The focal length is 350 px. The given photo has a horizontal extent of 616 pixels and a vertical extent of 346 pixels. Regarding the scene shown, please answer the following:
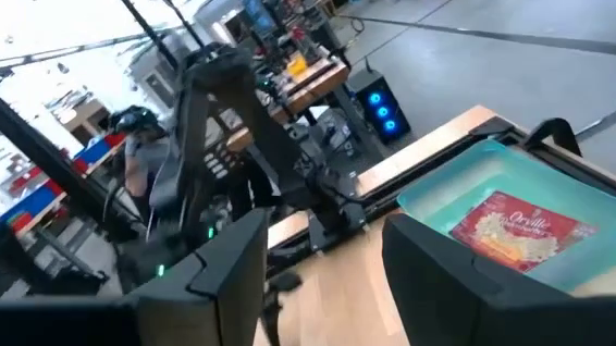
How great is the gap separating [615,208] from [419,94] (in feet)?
9.314

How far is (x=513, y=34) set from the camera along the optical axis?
293.3 centimetres

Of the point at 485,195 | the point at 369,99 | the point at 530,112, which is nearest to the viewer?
the point at 485,195

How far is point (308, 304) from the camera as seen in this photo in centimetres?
63.2

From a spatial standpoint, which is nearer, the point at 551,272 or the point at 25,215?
the point at 551,272

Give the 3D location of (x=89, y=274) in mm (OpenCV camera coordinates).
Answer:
(-2317, 1079, 3677)

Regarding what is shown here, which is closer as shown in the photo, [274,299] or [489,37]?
[274,299]

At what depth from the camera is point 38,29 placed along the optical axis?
156.34 inches

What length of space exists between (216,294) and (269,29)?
336.9cm

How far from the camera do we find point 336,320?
1.869 ft

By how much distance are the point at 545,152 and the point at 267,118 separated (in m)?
0.455

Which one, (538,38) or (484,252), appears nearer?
(484,252)

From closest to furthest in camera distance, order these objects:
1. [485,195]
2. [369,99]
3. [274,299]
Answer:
[274,299], [485,195], [369,99]

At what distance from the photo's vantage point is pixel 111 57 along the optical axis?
465.3cm

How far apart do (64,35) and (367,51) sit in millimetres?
3966

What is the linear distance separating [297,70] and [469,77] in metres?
1.422

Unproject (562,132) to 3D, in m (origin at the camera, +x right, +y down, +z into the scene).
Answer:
(0.410, -0.066, 0.582)

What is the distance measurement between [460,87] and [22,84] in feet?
15.939

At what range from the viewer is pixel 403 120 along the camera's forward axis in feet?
8.532

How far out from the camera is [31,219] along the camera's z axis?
348.7cm

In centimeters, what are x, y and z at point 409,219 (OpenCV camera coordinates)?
(2.8, 1.2, 9.8)

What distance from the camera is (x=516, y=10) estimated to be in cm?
324.4

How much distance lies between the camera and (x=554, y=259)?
0.386m
